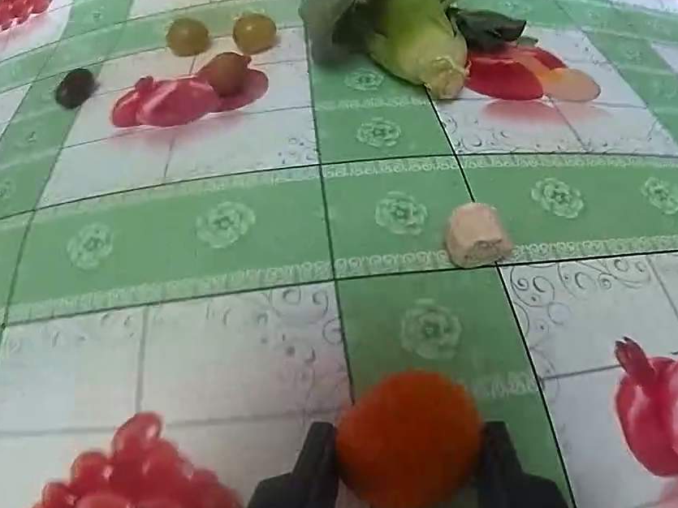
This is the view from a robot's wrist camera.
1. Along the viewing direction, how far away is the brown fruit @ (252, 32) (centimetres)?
24.2
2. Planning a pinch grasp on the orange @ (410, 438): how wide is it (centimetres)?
3.5
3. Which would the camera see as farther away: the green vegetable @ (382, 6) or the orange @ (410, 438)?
green vegetable
